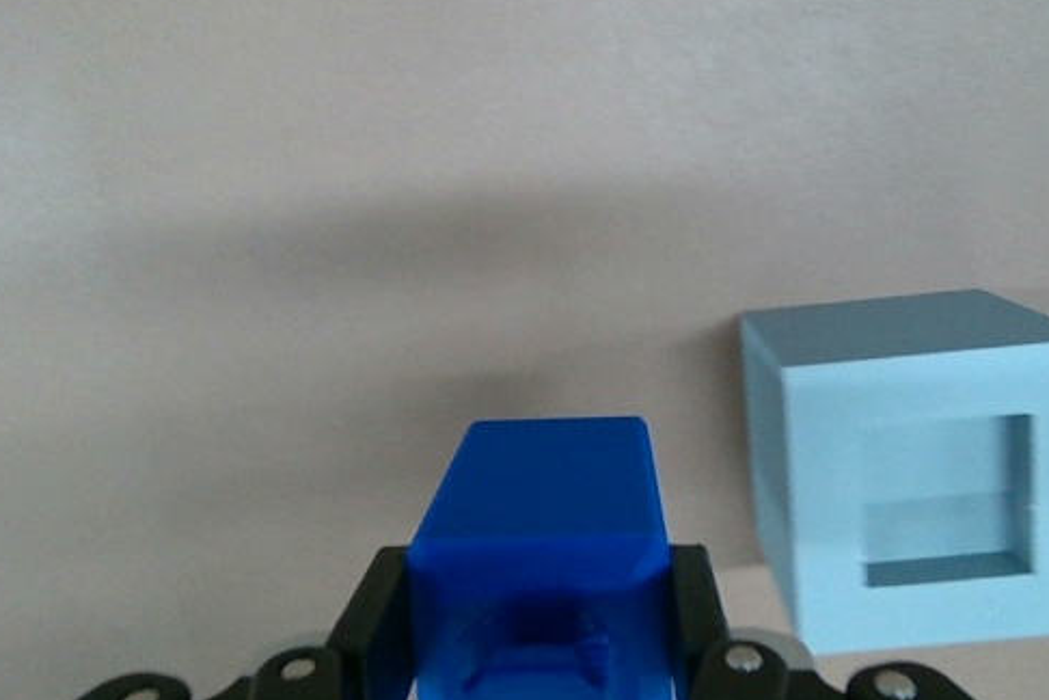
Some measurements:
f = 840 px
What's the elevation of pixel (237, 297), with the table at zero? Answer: It's 0 millimeters up.
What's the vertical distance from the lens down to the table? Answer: The camera is at 308 millimeters.
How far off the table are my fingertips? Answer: The tips are 163 millimeters up.
